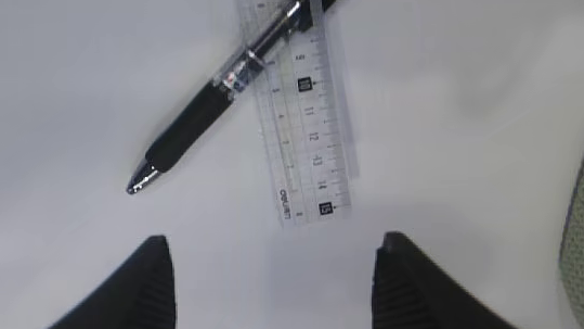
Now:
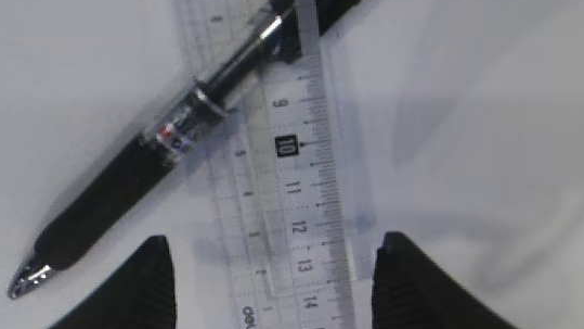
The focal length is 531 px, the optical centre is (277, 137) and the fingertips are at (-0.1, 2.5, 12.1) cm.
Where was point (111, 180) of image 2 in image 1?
[195, 110]
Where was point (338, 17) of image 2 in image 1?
[333, 1]
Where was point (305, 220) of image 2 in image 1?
[317, 132]
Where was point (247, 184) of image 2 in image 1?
[280, 110]
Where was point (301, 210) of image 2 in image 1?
[314, 125]
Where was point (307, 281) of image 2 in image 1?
[319, 172]
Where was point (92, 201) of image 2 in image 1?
[183, 124]
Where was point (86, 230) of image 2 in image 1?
[180, 143]
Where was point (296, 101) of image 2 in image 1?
[310, 55]
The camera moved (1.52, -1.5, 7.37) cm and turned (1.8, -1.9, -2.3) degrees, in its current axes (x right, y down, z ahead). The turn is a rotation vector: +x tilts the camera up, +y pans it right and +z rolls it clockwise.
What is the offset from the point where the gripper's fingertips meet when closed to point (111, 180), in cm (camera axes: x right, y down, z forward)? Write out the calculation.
In image 1: (195, 110)
Lens distortion: small
Corrected for the turn = (195, 110) rotated by (-1.8, 1.9, 2.3) degrees = (214, 124)
Shift in x = 214 - 111 = 103 px
Pixels from centre = 214 - 277 = -63 px
Depth = (focal length * move right - pixels from centre * move ahead) / shift = (531 * 1.52 - (-63) * 7.37) / 103 = (807.12 - (-464.31)) / 103 = 1271.43 / 103 = 12.3 cm
Right of the camera = (x - centre x) * depth / focal length = (111 - 277) * 12.3 / 531 = -3.8 cm
Down from the camera = (y - centre y) * depth / focal length = (180 - 137) * 12.3 / 531 = 1.0 cm
From the fingertips = (right, down, depth) - fingertips = (-3.8, 1.0, 12.3) - (-0.1, 2.5, 12.1) = (-3.7, -1.5, 0.2) cm
Is that point where the fingertips would close? maybe
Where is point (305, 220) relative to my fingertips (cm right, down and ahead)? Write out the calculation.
In image 1: (317, 132)
Lens distortion: small
Corrected for the turn = (317, 132) rotated by (-1.8, 1.9, 2.3) degrees = (335, 151)
Shift in y = 151 - 220 = -69 px
Pixels from centre = 151 - 137 = 14 px
Depth = (focal length * move down - pixels from centre * move ahead) / shift = (531 * (-1.5) - 14 * 7.37) / (-69) = (-796.5 - 103.18) / (-69) = -899.68 / (-69) = 13.0 cm
Right of the camera = (x - centre x) * depth / focal length = (305 - 277) * 13.0 / 531 = 0.7 cm
Down from the camera = (y - centre y) * depth / focal length = (220 - 137) * 13.0 / 531 = 2.0 cm
From the fingertips = (right, down, depth) - fingertips = (0.7, 2.0, 13.0) - (-0.1, 2.5, 12.1) = (0.8, -0.5, 0.9) cm
Is that point where the fingertips would close? maybe
